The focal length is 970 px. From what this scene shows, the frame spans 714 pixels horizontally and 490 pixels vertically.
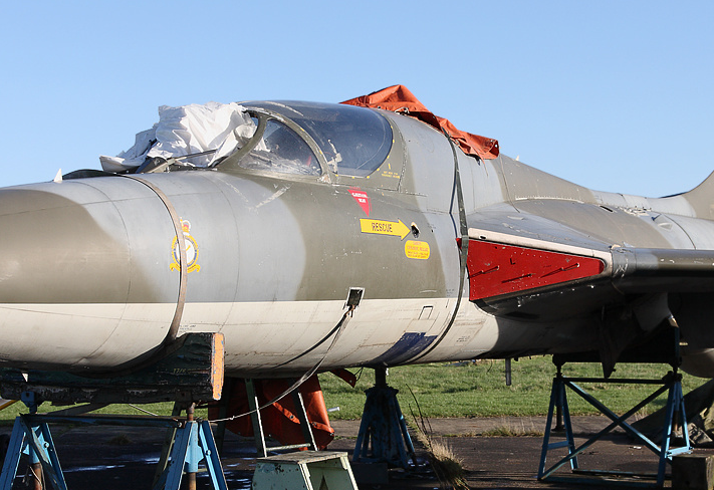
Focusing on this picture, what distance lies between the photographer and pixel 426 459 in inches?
482

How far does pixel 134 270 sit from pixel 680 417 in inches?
314

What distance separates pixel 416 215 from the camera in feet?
22.8

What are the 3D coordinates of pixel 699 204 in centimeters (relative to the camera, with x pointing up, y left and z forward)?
(56, -472, 1340)

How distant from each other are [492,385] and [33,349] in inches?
875

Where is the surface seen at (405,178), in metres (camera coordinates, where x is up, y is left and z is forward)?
(0.48, -0.35, 7.12)

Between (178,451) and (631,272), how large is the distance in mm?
4423

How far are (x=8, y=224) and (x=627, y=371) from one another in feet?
98.4

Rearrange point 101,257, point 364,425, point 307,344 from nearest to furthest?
point 101,257 → point 307,344 → point 364,425

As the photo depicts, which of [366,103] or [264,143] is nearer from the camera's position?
[264,143]

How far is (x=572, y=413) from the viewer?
735 inches

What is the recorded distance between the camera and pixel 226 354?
5.59 meters

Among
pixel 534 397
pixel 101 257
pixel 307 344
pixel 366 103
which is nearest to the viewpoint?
pixel 101 257

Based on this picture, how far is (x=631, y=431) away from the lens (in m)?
10.3

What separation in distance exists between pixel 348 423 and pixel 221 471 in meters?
11.9

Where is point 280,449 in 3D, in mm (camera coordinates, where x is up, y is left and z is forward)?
(-1344, 502, 6359)

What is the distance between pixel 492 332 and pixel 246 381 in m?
2.05

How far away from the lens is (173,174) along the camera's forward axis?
5.58 meters

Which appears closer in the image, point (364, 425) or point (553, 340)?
point (553, 340)

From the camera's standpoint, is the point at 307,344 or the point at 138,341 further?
the point at 307,344

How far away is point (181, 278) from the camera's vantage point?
4985 mm

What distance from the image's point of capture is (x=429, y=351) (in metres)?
7.37

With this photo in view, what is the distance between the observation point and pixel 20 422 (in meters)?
5.72
